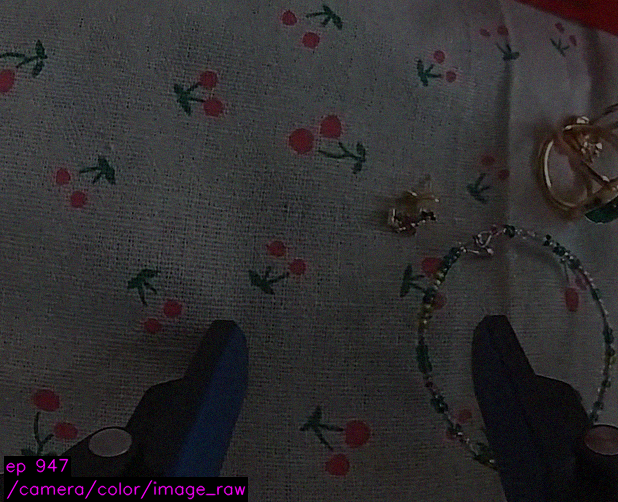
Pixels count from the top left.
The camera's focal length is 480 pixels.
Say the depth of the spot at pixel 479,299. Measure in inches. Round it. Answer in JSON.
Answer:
{"answer_in": 5}
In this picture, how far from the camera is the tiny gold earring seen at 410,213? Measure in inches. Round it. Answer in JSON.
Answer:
{"answer_in": 5}
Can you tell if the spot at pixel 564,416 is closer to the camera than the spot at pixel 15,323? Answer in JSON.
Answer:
{"answer": true}
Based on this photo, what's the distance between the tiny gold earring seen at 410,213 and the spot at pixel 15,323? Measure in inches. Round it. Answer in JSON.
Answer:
{"answer_in": 4}
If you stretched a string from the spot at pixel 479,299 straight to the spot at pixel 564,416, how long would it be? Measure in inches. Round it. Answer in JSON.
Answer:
{"answer_in": 2}
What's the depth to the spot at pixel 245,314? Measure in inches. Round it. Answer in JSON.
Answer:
{"answer_in": 5}
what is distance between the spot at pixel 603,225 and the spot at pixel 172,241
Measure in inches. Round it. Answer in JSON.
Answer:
{"answer_in": 5}
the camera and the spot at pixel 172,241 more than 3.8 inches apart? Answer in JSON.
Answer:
{"answer": true}
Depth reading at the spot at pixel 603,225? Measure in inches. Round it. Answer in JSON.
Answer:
{"answer_in": 6}
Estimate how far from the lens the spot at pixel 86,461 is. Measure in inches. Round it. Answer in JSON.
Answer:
{"answer_in": 3}
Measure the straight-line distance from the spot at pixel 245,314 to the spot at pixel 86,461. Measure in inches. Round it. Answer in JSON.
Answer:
{"answer_in": 2}
